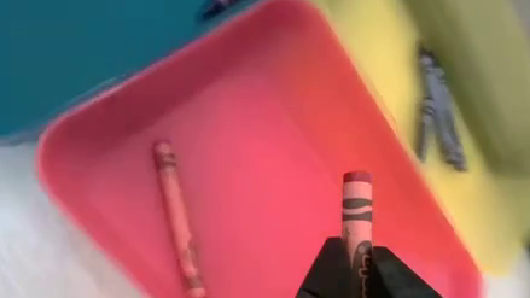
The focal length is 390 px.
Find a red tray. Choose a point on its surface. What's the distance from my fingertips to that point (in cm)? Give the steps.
Where the fingertips would meet: pixel (359, 265), depth: about 10.9 cm
Red tray: pixel (255, 99), depth: about 21.1 cm
Forward = object depth - fingertip depth = 21.1 - 10.9 = 10.2 cm
Right of the fingertips: about -4.6 cm
Down from the fingertips: about -7.2 cm
Distance = sqrt(forward^2 + right^2 + down^2) = sqrt(10.2^2 + (-4.6)^2 + (-7.2)^2) = 13.3 cm
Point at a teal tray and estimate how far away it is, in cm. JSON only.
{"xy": [41, 40], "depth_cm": 17.0}
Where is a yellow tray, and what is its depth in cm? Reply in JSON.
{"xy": [496, 204], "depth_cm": 28.6}
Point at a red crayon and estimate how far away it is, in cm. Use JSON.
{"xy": [164, 152], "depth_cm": 18.6}
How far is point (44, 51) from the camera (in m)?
0.170
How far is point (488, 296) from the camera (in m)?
0.300
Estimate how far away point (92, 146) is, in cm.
17.0
